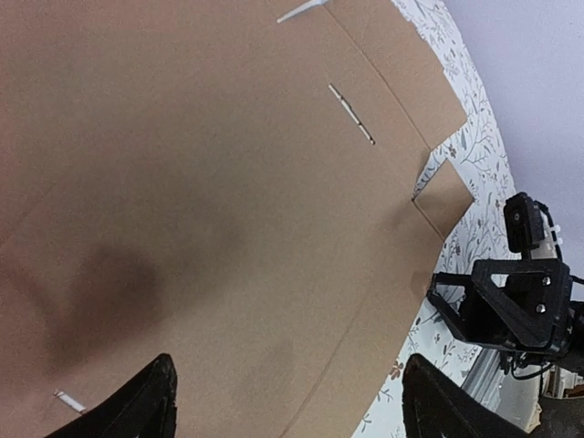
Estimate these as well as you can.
Between the surface at (430, 291) and the surface at (409, 79), how far is it? Reply in plain English.

Around 19.7 centimetres, point to point.

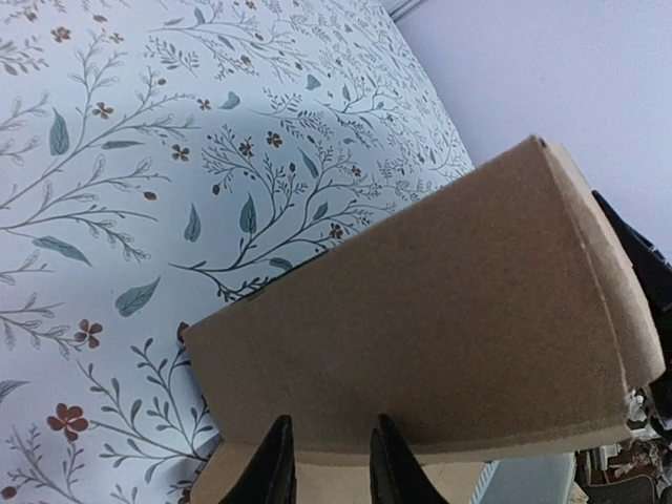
Between the surface at (65, 166) and the surface at (38, 153), how far is it? Reply in plain English.

Around 1.9 centimetres, point to point.

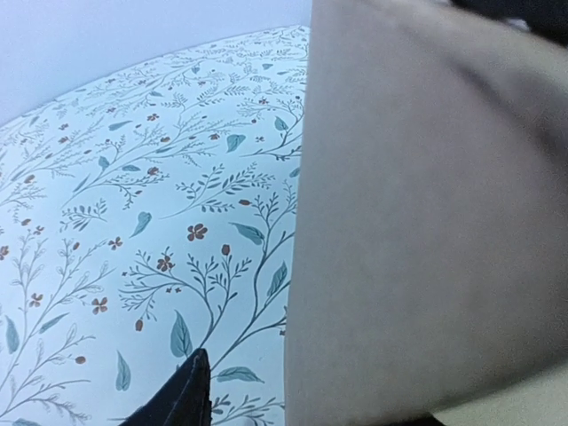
Between the surface at (238, 282) and the surface at (270, 313), how far is it? Reply in plain English.

Around 3.2 centimetres, point to point.

